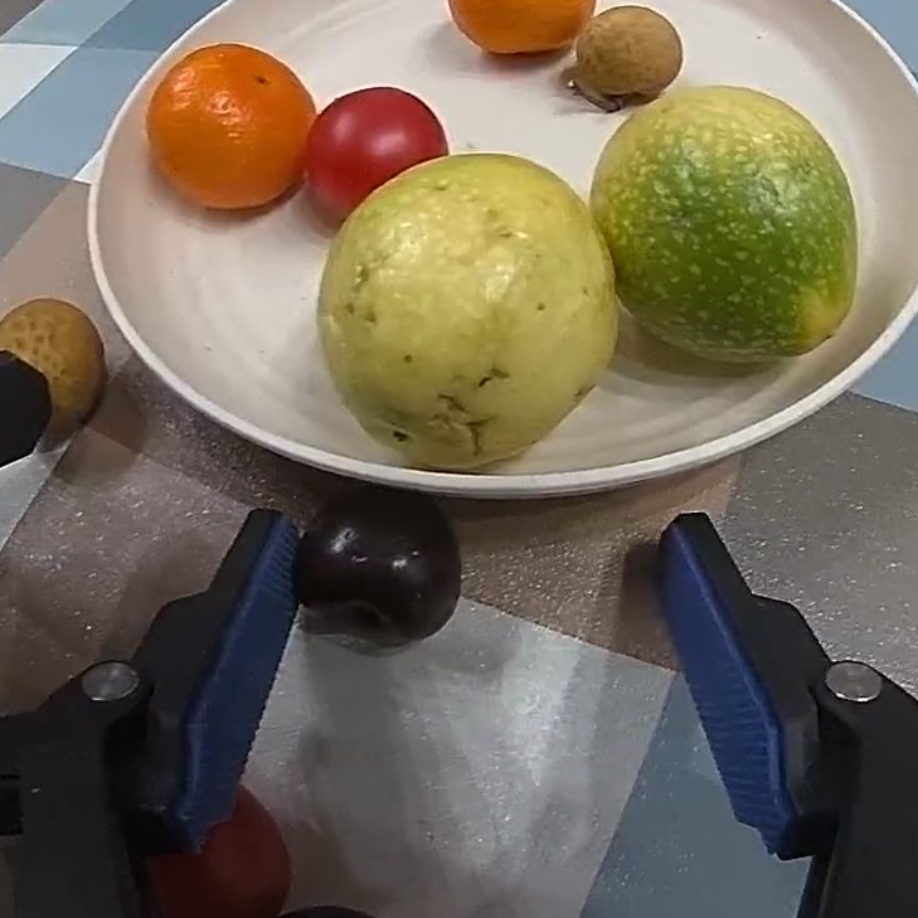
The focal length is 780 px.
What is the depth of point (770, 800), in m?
0.065
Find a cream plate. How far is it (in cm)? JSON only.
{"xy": [212, 294], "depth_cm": 18.3}
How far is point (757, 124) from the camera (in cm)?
13.1
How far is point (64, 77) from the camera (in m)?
0.285
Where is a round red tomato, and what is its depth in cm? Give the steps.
Pixel: (365, 134)
Endpoints: (306, 179), (425, 105)
Apparent span = sqrt((425 - 306)^2 + (179 - 105)^2) = 140 px
True span: about 3.4 cm
Depth = focal length * true span / apparent span = 780 * 3.4 / 140 = 18.9 cm
